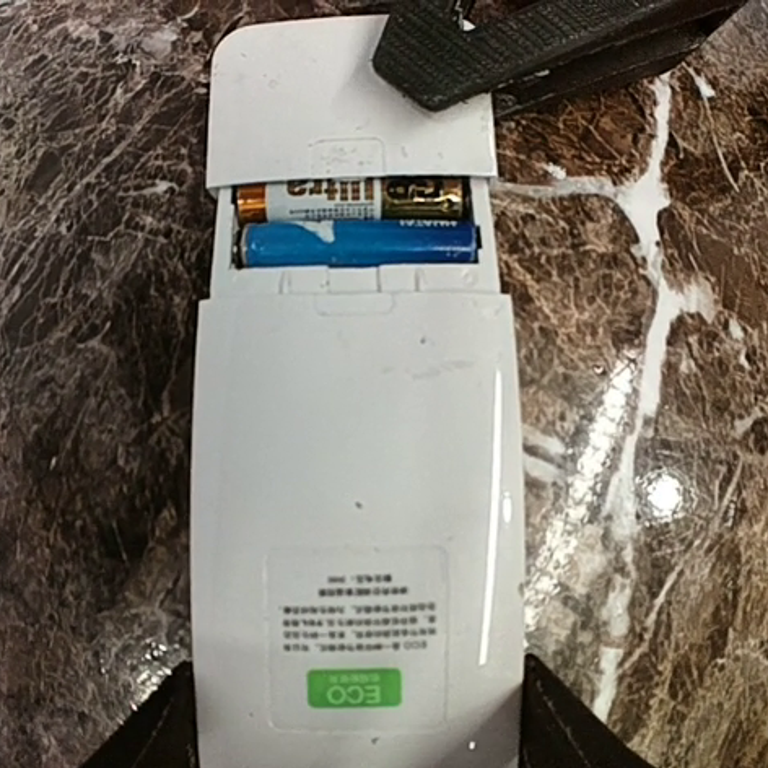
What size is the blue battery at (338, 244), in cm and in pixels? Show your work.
True size: about 4.2 cm
Endpoints: (241, 244), (477, 244)
Apparent size = 477 - 241 = 236 px
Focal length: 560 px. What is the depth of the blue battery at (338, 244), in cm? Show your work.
Depth = focal length * true size / apparent size = 560 * 4.2 / 236 = 10.0 cm
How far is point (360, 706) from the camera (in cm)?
7.9
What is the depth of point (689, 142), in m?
0.12
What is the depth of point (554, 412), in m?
0.11
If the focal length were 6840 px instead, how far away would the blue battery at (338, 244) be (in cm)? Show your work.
Depth = focal length * true size / apparent size = 6840 * 4.2 / 236 = 121.7 cm
